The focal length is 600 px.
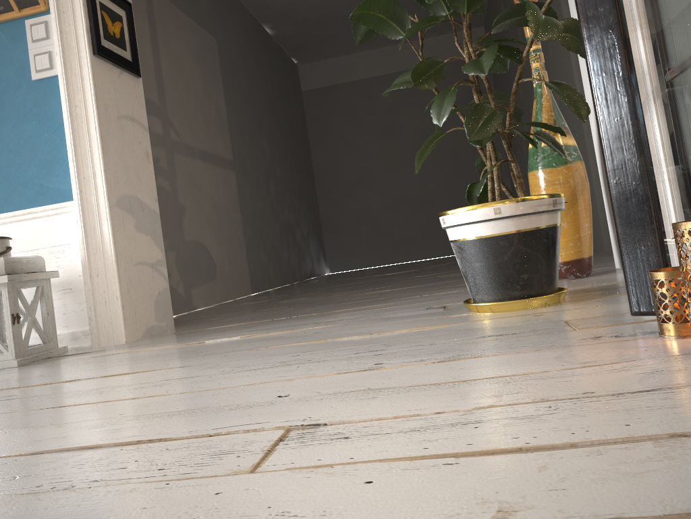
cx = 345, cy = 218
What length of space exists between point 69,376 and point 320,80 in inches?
286

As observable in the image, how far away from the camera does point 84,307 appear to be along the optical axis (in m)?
2.41

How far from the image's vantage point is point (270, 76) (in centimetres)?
693

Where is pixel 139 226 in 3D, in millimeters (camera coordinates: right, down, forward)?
(-895, 35, 2592)

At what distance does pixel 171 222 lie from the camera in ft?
12.7

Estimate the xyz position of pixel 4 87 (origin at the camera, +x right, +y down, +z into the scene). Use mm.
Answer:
(-1437, -552, 2515)

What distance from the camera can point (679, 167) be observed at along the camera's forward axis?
42.9 inches

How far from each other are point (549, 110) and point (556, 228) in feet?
2.57

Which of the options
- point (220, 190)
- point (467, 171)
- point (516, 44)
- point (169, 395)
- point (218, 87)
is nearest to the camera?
point (169, 395)

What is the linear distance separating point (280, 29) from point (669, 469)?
7166mm

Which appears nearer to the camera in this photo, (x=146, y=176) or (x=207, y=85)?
(x=146, y=176)

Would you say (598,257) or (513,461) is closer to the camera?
(513,461)

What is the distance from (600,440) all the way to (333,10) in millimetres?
6777

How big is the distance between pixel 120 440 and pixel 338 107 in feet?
25.6

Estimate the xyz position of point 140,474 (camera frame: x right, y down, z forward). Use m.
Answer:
(-0.23, 0.29, 0.68)

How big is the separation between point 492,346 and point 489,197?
2.33 ft

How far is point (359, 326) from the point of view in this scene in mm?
1780

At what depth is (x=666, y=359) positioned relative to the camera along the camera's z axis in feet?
2.75

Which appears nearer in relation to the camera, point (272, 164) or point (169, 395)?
point (169, 395)

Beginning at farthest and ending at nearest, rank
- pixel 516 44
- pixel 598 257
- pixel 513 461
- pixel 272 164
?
pixel 272 164
pixel 516 44
pixel 598 257
pixel 513 461

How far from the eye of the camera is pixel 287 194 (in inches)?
269

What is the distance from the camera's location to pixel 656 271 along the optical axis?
104 centimetres

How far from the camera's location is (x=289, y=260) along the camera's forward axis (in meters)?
6.48
